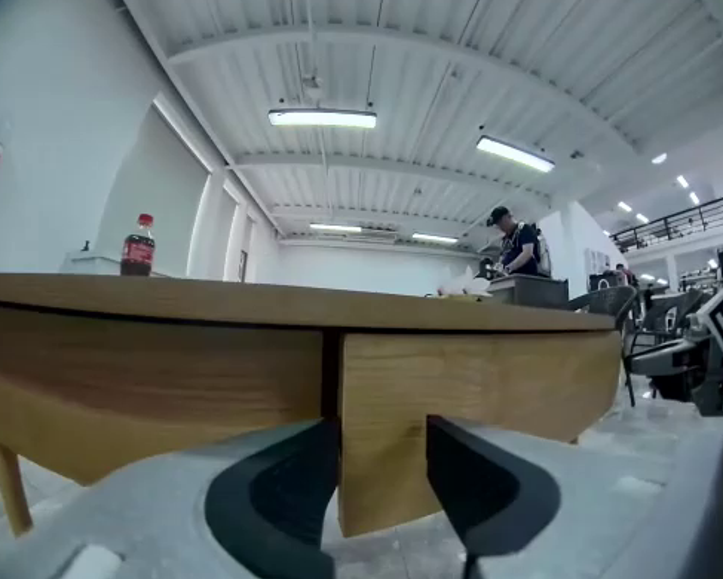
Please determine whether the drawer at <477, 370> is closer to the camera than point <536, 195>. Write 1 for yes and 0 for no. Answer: 1
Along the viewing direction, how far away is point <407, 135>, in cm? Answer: 277.0cm
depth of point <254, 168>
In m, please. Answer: 3.246m
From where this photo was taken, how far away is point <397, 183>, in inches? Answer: 156.4in
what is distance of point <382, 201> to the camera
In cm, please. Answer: 462.7cm
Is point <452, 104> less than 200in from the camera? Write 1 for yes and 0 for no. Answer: 1
